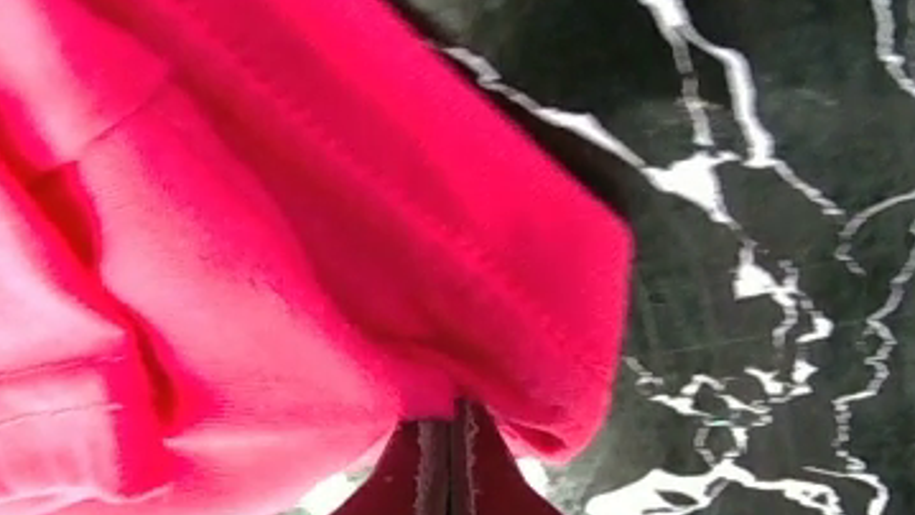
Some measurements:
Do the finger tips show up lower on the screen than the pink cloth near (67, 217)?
Yes.
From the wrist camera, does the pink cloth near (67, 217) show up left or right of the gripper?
The answer is left.
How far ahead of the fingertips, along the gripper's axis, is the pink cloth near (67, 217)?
The pink cloth near (67, 217): 0.4 inches.
